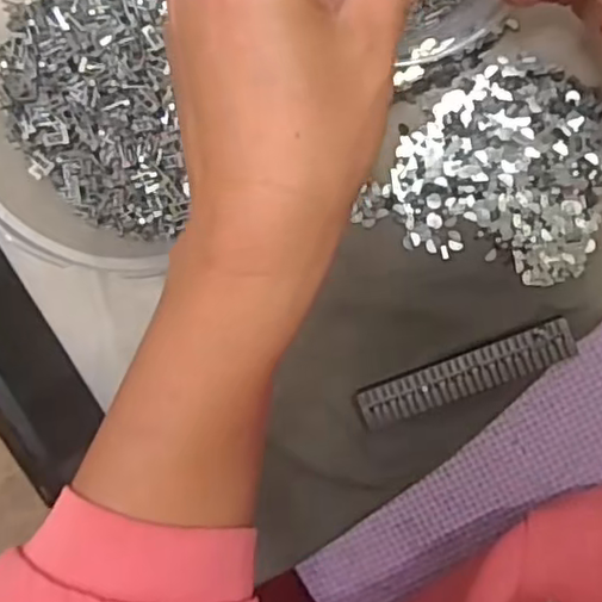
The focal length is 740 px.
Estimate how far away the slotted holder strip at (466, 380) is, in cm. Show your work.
Endpoints: (359, 415), (573, 336)
Physical span ~ 10.3 cm
Span in pixels = sqrt((573 - 359)**2 + (415 - 336)**2) = 228 px
Depth = focal length * physical span / span in pixels = 740 * 10.3 / 228 = 33.4 cm
